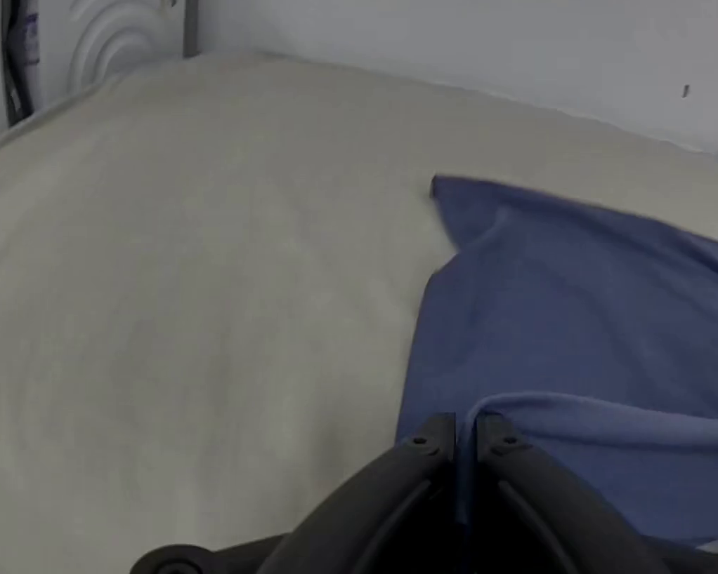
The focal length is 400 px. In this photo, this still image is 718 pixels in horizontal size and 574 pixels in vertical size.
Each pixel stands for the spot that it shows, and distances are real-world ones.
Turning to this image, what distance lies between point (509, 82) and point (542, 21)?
8.16 inches

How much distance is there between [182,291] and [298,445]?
123 mm

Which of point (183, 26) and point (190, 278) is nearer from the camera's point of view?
point (190, 278)

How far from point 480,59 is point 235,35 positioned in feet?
2.644

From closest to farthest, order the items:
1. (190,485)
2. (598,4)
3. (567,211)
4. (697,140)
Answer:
(190,485) → (567,211) → (598,4) → (697,140)

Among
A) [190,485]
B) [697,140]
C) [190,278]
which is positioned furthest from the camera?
[697,140]

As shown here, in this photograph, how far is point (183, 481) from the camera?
154 millimetres

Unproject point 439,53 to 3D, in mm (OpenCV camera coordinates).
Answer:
(201, -668, 995)

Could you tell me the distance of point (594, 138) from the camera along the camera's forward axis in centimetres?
59.6

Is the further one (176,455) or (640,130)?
(640,130)

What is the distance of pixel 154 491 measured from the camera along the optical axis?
147 mm

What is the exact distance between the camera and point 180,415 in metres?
0.177

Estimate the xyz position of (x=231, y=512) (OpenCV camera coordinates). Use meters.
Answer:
(-0.057, 0.091, 0.146)

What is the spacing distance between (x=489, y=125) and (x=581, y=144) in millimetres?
168

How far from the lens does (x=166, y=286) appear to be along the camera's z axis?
0.239 metres

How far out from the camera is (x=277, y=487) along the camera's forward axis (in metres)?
0.157

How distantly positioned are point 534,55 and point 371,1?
1.649 ft

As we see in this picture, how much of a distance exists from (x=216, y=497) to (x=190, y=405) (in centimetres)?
4.7

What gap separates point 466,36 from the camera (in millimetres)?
941

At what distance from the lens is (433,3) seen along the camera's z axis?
0.910m

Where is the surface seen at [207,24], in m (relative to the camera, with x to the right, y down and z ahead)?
(-0.572, -0.846, 1.120)

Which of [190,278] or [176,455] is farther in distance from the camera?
[190,278]

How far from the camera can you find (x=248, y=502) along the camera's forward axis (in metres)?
0.150
